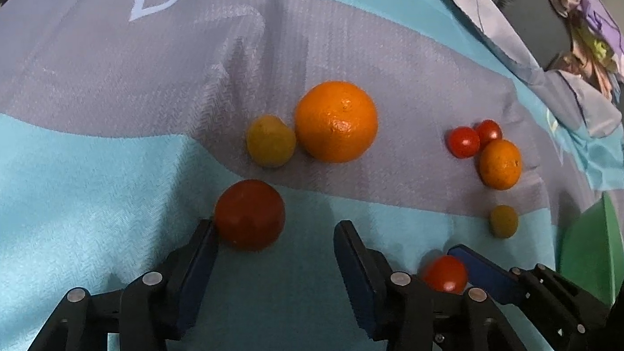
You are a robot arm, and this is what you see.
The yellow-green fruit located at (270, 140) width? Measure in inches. About 1.1 inches
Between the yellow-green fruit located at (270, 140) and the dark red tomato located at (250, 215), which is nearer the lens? The dark red tomato
